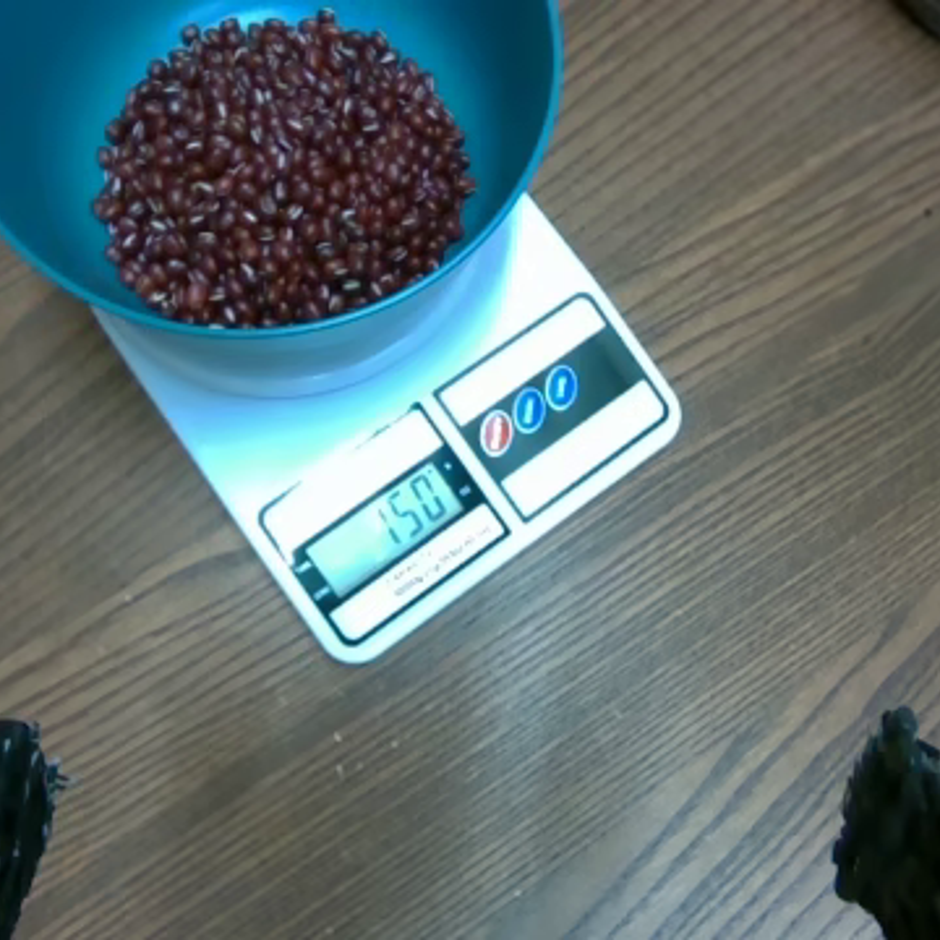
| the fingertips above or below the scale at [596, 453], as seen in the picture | Below |
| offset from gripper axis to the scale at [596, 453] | Right: 4.8 cm, down: 5.5 cm |
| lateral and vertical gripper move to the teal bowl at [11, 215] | Left: 12.0 cm, up: 3.5 cm |
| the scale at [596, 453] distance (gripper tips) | 21.7 cm |
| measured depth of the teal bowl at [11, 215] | 22.5 cm |
